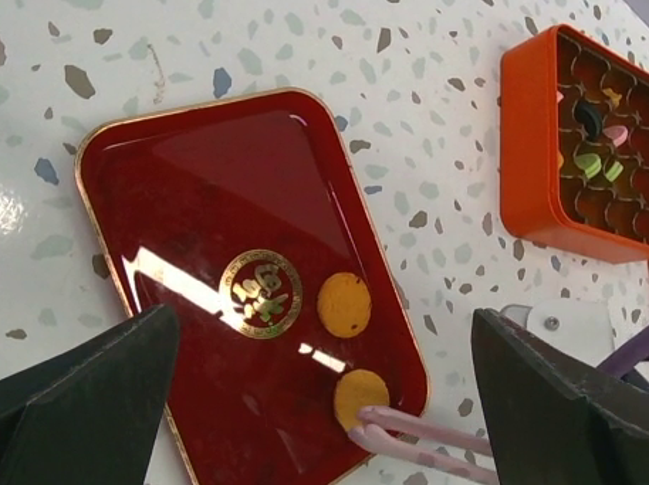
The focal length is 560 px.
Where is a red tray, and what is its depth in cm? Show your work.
Location: (188, 210)
Edges: (189, 108), (333, 484)
Apparent span = √((333 − 189)² + (484 − 108)²) = 403 px
True span ≈ 24.1 cm
Depth = focal length × true span / apparent span = 560 × 24.1 / 403 = 33.5 cm
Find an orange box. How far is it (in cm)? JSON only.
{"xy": [523, 168], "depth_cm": 46.3}
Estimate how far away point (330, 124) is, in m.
0.376
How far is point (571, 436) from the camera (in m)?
0.082
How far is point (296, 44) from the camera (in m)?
0.395
